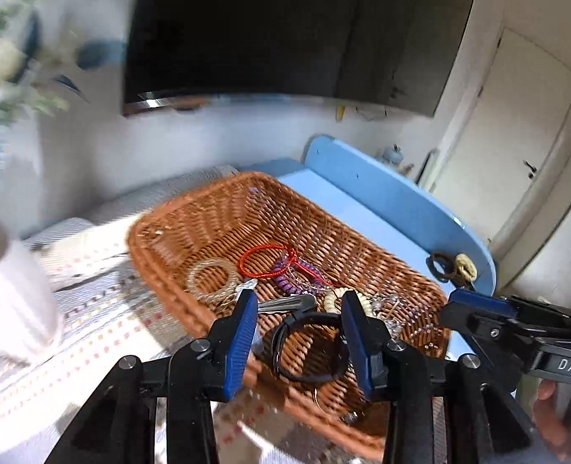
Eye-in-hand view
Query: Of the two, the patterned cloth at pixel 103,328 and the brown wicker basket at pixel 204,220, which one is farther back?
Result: The brown wicker basket
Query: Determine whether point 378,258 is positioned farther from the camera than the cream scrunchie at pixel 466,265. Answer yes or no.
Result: No
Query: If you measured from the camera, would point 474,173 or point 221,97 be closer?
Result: Point 221,97
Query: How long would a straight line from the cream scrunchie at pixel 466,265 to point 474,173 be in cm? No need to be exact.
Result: 211 centimeters
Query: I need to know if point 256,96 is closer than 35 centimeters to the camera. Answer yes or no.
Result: Yes
